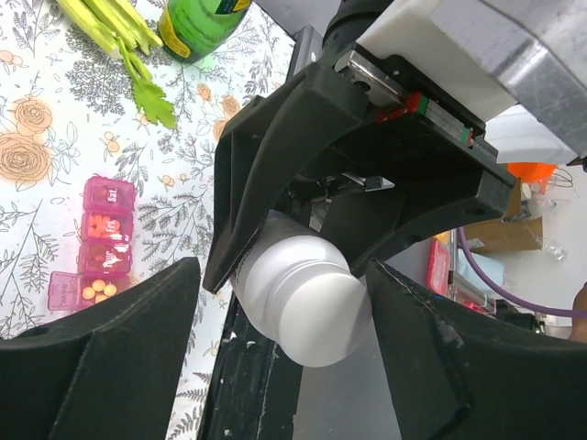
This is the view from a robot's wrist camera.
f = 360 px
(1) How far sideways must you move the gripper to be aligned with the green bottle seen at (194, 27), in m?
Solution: left: 0.094m
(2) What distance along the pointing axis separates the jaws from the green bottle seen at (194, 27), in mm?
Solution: 305mm
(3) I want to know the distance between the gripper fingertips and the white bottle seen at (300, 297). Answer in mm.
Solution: 23mm
